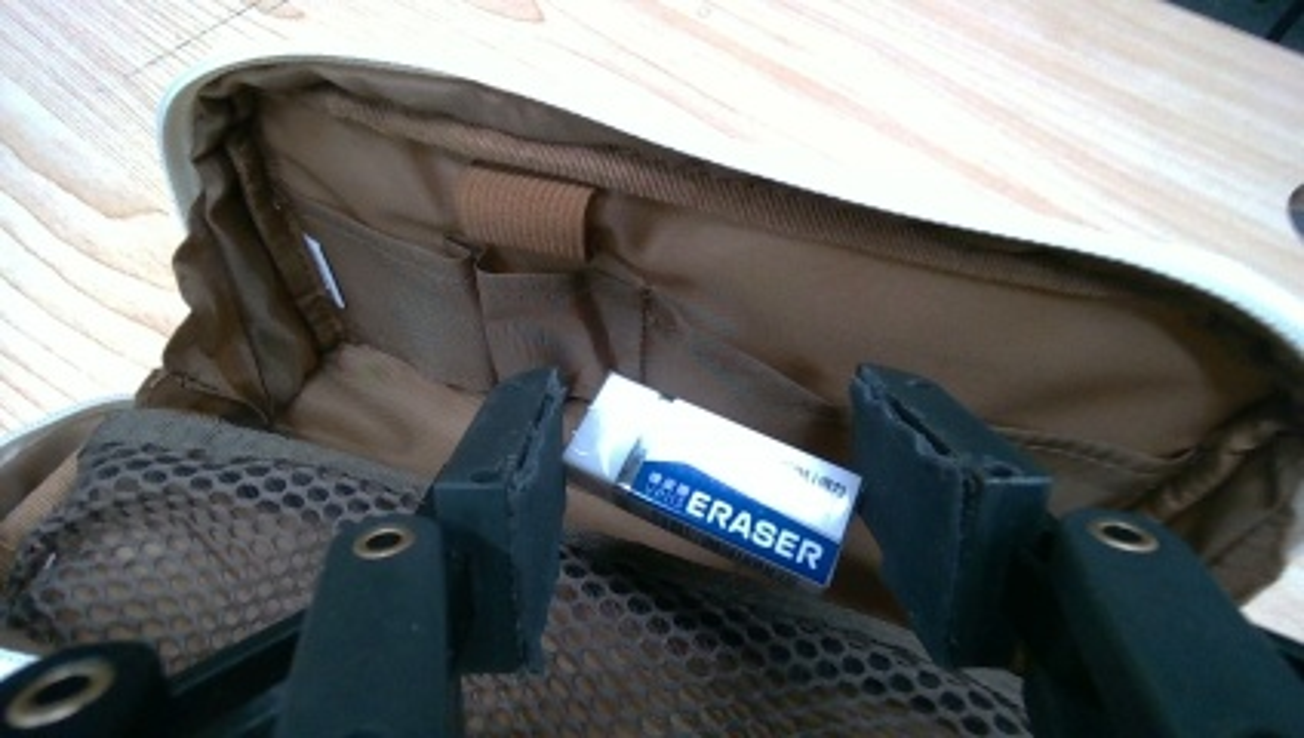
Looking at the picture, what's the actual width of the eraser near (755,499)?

0.015 m

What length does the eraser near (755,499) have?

Somewhere around 0.036 m.

